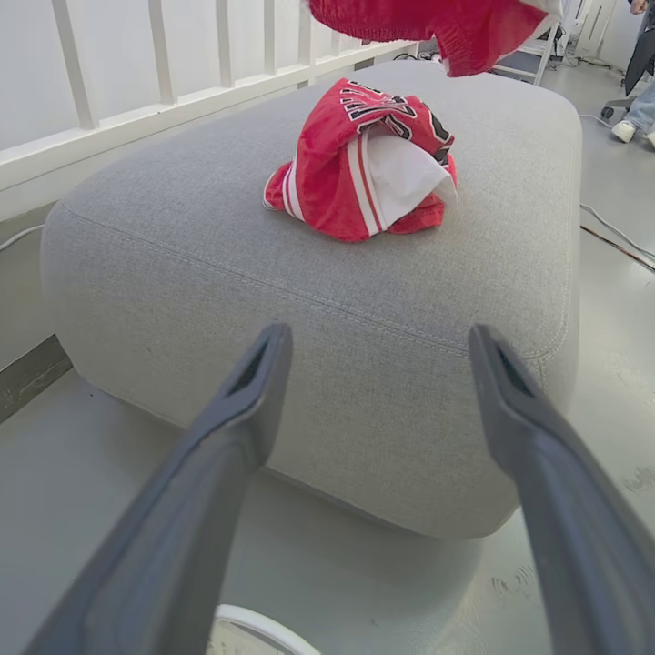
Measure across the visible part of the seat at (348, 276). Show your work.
True size ≈ 50.3 cm
Edges: (57, 202), (578, 335)
Size in the image = √((578 − 57)² + (335 − 202)²) = 538 px
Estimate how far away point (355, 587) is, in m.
0.485
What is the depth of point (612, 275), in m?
1.094
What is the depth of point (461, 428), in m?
0.347
